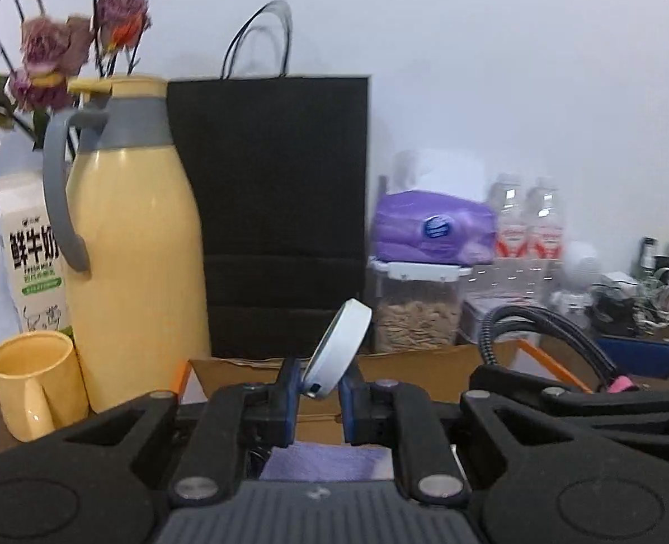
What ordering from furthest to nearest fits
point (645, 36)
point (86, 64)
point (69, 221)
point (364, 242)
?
point (645, 36) > point (364, 242) > point (86, 64) > point (69, 221)

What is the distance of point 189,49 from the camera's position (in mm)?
480

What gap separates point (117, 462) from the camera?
6.2 cm

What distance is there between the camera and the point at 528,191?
1.898 ft

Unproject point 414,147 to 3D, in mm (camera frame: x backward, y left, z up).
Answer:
(-550, -111, 170)

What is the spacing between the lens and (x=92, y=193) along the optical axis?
288 mm

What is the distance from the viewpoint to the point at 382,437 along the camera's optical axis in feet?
0.318

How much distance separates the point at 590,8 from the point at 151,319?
77.9cm

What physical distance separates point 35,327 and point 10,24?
486 millimetres

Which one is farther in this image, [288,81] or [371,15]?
[371,15]

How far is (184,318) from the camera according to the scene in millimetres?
352

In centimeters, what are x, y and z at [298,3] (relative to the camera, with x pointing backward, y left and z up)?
(-47.6, 4.5, 36.0)

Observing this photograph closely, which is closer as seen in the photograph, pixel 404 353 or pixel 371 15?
pixel 404 353

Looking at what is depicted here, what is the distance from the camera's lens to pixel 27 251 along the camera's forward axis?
14.44 inches

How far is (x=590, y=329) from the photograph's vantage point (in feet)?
1.905

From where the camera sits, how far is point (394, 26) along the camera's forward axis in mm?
496

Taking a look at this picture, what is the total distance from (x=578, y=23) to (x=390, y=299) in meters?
0.550

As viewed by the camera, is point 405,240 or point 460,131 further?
point 460,131

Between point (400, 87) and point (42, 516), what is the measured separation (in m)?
0.576

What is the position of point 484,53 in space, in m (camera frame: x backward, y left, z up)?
(-0.516, -0.220, 0.313)

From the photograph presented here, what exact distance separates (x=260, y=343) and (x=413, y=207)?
0.780 feet

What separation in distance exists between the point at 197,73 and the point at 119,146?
0.256 m

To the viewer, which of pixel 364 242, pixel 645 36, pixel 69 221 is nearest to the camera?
pixel 69 221
